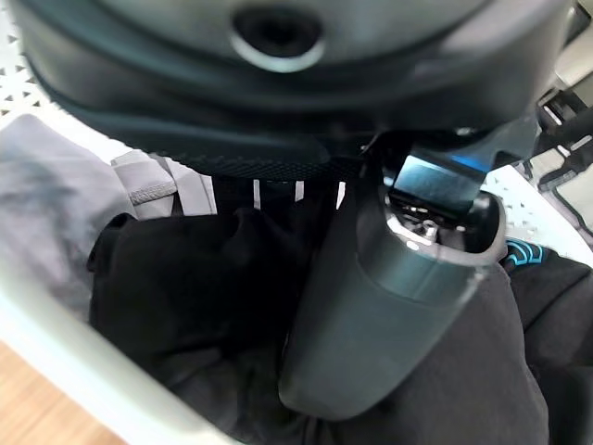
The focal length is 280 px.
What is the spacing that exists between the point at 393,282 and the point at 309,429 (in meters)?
0.06

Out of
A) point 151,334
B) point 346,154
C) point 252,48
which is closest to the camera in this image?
point 252,48

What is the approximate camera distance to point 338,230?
0.253 ft

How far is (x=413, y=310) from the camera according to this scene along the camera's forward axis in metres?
0.07

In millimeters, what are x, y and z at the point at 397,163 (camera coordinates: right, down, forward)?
(20, -16, 65)

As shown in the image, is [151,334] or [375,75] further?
[151,334]

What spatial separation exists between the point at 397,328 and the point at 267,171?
0.06m

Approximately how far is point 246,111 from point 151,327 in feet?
0.32

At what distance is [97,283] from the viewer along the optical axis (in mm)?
121

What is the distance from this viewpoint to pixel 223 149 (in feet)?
0.21

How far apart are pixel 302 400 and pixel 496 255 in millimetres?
67

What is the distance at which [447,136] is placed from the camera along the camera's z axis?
62 millimetres

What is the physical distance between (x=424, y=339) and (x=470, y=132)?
51 millimetres

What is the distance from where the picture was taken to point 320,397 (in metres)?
0.08

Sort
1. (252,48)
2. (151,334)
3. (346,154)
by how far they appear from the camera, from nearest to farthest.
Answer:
1. (252,48)
2. (346,154)
3. (151,334)

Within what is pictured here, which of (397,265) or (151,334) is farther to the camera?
(151,334)

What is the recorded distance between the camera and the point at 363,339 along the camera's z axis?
0.07 meters

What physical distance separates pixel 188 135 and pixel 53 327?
0.11 metres

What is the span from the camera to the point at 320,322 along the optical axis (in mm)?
79

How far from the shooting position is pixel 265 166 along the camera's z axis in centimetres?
7.7

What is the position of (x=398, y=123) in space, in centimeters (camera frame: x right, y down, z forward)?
(1.8, -2.2, 5.7)

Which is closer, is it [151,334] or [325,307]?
[325,307]

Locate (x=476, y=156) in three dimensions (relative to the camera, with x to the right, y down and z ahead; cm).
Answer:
(3.6, -1.7, 6.2)
